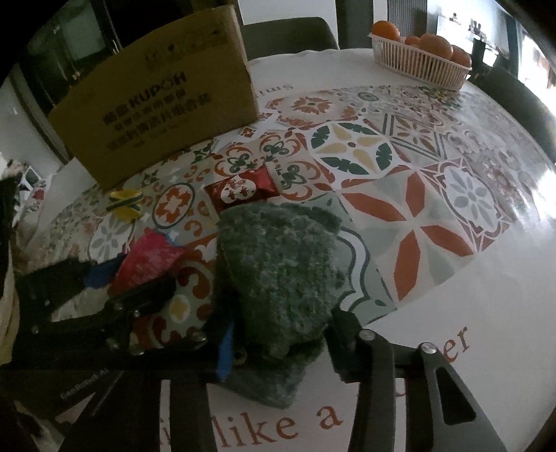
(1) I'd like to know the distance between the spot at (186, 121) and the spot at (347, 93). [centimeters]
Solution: 22.3 cm
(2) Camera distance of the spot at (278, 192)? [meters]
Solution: 0.159 m
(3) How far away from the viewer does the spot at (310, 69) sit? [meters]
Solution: 0.313 m
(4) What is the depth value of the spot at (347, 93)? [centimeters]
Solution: 24.7 cm
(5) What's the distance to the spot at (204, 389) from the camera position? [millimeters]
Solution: 51 mm
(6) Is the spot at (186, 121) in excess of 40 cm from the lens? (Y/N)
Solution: N
